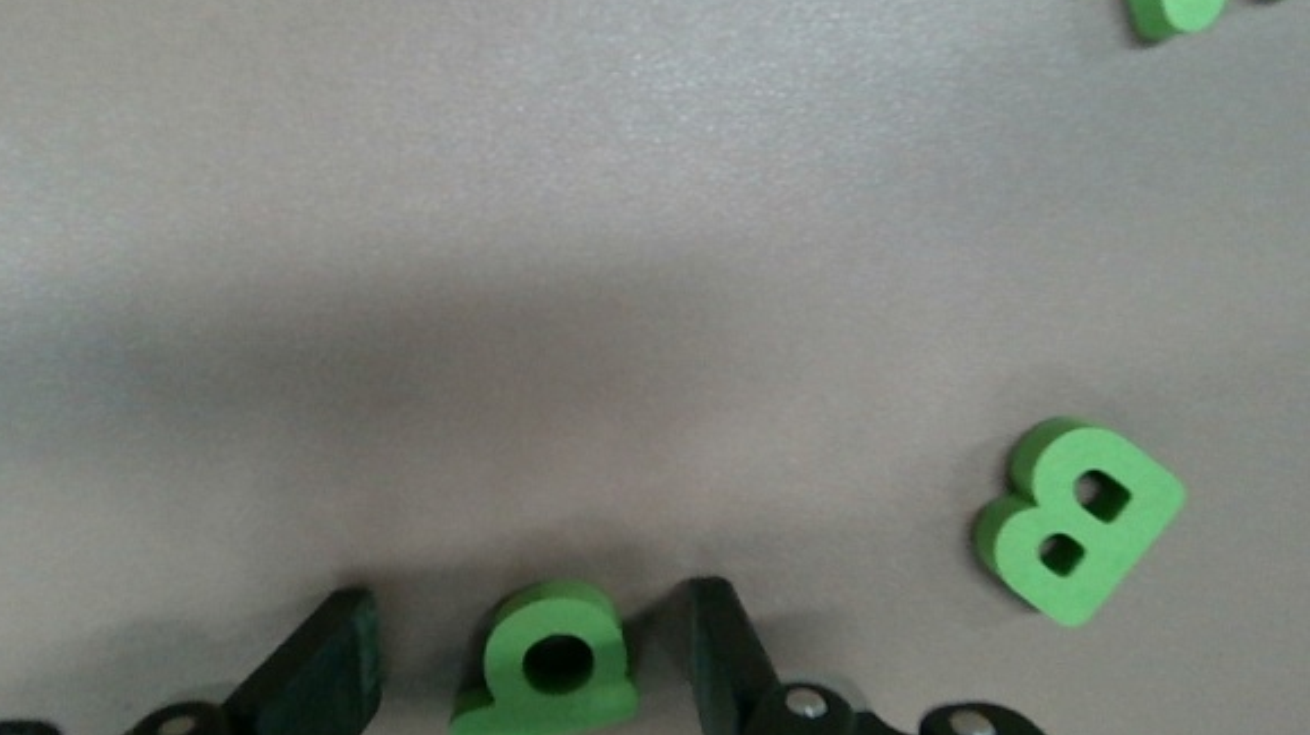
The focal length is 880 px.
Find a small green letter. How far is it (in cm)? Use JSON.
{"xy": [1091, 503], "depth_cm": 14.8}
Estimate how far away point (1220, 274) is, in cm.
14.6
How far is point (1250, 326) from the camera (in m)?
0.147
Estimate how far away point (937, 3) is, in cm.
14.0
